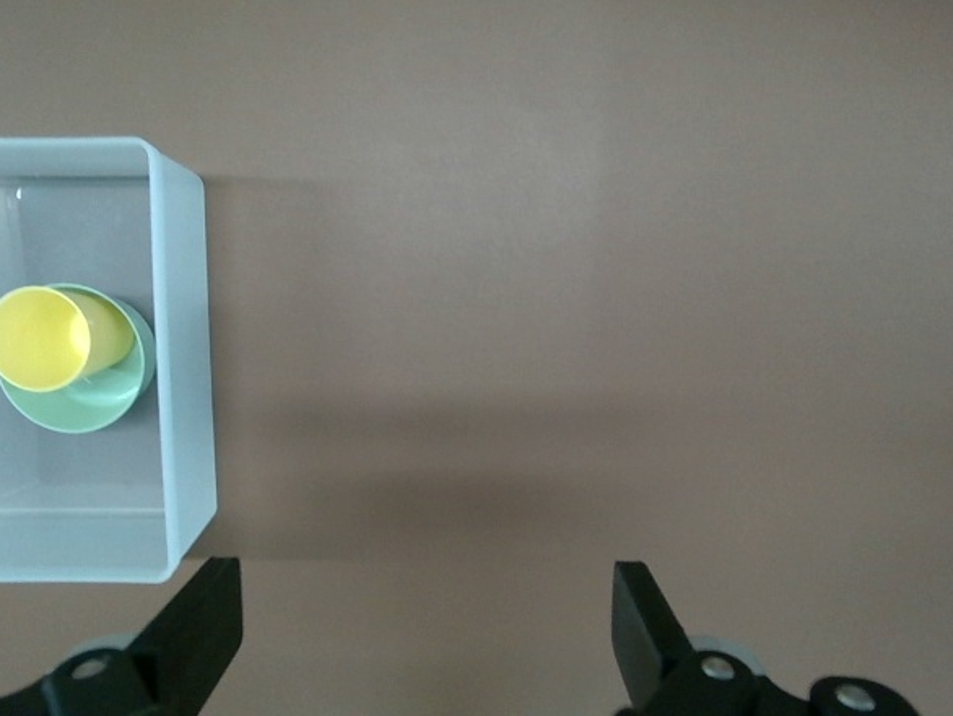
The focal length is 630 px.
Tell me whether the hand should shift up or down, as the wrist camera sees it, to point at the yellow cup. up
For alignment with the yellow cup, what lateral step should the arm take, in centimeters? left 30.8
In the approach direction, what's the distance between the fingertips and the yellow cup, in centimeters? 31.3
